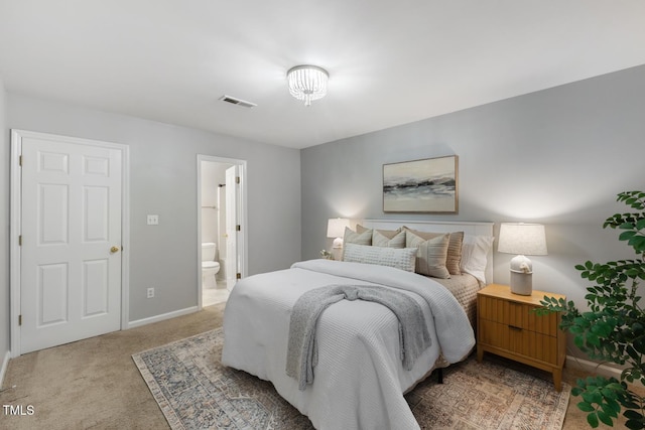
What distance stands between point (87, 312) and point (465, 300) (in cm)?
364

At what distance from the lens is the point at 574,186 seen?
7.93 ft

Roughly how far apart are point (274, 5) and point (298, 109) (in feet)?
4.98

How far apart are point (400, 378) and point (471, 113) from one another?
2.63 meters

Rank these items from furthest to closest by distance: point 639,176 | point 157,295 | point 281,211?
point 281,211, point 157,295, point 639,176

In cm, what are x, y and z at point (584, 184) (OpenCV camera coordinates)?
(212, -25, 238)

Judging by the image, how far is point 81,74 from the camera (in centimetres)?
228

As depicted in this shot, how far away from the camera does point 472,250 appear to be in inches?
113

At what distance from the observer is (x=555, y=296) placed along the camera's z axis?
2.38m

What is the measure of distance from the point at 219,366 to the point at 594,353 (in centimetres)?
239

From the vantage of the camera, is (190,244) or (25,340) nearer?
(25,340)

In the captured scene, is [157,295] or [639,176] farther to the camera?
[157,295]

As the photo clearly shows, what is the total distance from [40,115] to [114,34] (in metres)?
1.65

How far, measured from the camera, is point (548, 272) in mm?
2541

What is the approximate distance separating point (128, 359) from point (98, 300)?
889mm

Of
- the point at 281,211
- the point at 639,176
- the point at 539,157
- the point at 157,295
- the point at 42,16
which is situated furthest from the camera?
the point at 281,211

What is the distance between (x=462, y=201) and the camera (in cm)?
312

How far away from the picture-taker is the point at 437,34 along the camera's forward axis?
182 cm

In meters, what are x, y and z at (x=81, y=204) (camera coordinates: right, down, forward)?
(-2.42, -0.10, 2.94)

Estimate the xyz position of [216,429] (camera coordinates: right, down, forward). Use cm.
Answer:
(-62, 126, 172)

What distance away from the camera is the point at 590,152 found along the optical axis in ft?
7.73

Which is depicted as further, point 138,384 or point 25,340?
point 25,340

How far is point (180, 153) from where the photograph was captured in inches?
141
